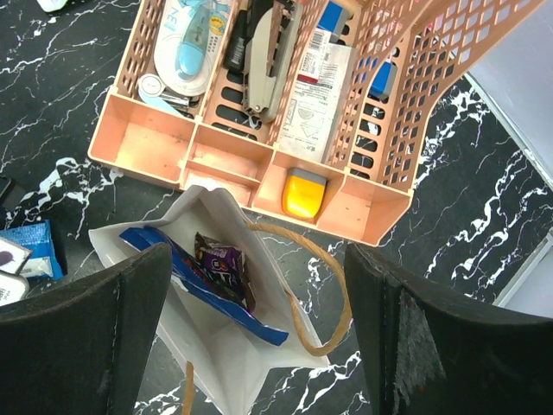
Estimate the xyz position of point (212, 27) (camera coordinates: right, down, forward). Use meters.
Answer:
(-0.076, -0.217, 0.399)

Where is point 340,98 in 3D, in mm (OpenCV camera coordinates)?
(79, -141, 428)

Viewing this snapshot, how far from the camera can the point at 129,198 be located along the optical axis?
0.389m

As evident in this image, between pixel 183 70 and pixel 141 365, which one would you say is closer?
pixel 141 365

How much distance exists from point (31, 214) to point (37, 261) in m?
0.054

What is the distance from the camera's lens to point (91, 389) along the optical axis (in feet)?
0.265

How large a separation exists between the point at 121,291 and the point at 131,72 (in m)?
0.311

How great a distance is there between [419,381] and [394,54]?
0.494 metres

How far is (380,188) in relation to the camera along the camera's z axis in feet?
1.229

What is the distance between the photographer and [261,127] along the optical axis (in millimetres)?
424

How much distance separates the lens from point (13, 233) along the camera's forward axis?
346 mm

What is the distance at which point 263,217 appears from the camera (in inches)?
16.66

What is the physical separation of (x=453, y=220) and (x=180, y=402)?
43.6 cm

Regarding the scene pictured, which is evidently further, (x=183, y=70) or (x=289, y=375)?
(x=289, y=375)

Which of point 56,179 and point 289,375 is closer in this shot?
point 56,179

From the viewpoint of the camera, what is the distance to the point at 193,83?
38.3 cm

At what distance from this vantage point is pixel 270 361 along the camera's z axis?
248mm

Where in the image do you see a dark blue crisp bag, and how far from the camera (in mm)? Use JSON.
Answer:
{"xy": [187, 277], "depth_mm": 237}

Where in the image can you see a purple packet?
(224,263)
